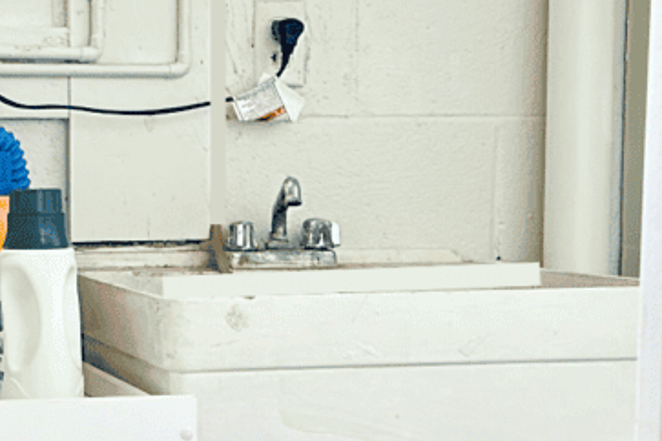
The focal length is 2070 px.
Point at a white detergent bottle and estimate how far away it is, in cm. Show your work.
Location: (39, 299)
Edges: (35, 188), (42, 399)
Apparent span = sqrt((42 - 35)**2 + (399 - 188)**2) = 211 px
Real span ~ 21.0 cm
Distance from the camera = focal length * real span / apparent span = 2070 * 21.0 / 211 = 206.0 cm
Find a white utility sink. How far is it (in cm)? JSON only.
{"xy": [387, 425], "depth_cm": 212.0}
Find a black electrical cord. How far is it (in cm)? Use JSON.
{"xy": [15, 102], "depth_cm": 252.0}
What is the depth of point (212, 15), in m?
2.568
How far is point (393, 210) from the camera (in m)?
2.636
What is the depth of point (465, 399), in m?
2.138
